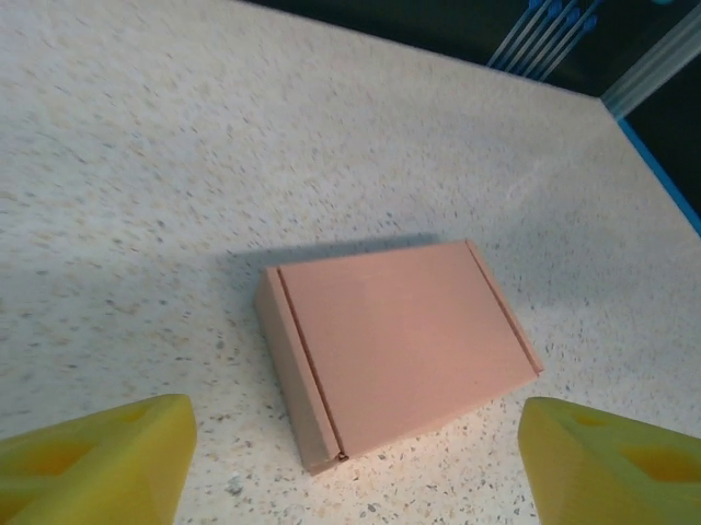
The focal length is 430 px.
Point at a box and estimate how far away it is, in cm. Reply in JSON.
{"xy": [392, 341], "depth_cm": 23.0}
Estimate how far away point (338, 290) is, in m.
0.23
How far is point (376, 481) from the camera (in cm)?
23.0
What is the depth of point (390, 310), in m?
0.24
